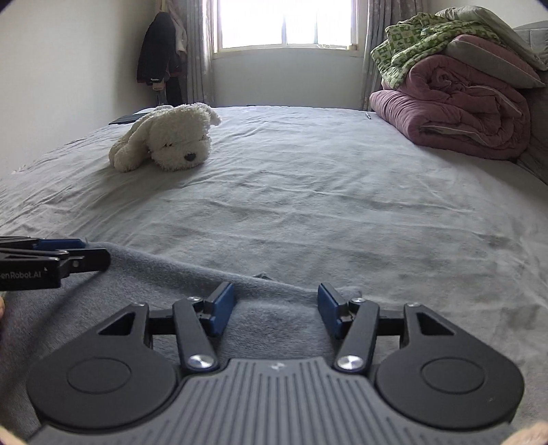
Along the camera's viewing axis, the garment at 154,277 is 6.3 in out.
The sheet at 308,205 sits 12.1 in from the camera.
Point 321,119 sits 33.9 in from the camera.
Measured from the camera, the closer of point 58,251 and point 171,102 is point 58,251.
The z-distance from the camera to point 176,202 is 12.5 in.
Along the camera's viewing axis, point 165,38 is 67.5 in out.
